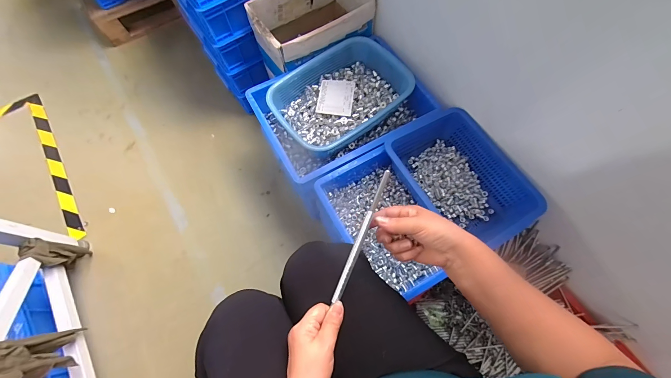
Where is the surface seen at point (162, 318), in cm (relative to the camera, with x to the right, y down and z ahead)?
(-51.9, 38.7, 85.1)

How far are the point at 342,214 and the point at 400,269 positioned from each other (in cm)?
17.8

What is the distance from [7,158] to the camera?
985 millimetres

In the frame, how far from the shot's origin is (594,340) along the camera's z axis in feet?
1.026

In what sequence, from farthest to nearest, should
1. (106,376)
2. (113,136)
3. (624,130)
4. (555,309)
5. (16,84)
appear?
(16,84), (113,136), (106,376), (624,130), (555,309)

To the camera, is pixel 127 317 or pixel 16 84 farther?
pixel 16 84

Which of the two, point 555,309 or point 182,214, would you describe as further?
point 182,214

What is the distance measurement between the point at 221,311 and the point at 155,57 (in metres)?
1.255

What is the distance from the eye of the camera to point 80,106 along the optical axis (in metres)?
1.102

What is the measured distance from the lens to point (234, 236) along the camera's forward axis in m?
0.895

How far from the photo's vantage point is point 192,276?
2.759ft

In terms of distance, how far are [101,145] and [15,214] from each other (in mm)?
317

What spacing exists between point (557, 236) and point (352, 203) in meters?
0.482

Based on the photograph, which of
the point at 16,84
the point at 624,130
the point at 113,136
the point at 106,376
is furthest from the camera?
the point at 16,84

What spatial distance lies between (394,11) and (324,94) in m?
0.285

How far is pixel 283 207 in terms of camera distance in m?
0.946

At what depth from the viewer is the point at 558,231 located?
2.154 ft

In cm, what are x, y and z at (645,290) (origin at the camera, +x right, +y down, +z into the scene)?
(59.0, 19.3, 54.0)

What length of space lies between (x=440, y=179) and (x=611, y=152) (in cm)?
29.6

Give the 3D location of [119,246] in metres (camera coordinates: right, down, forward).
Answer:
(-0.681, 0.183, 0.897)

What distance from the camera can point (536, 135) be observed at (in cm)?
59.8

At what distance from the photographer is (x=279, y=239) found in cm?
90.5

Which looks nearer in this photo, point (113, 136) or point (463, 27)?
point (463, 27)
